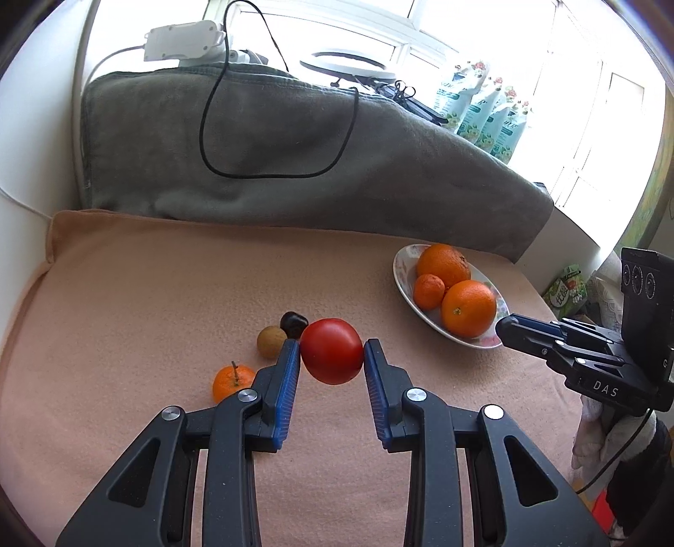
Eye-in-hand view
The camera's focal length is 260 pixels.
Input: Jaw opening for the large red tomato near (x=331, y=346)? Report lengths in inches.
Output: It measures about 1.1 in.
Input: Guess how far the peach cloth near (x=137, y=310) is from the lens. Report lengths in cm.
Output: I'd estimate 18.6 cm.
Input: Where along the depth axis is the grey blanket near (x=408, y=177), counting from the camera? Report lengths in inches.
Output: Estimated at 11.8 in.
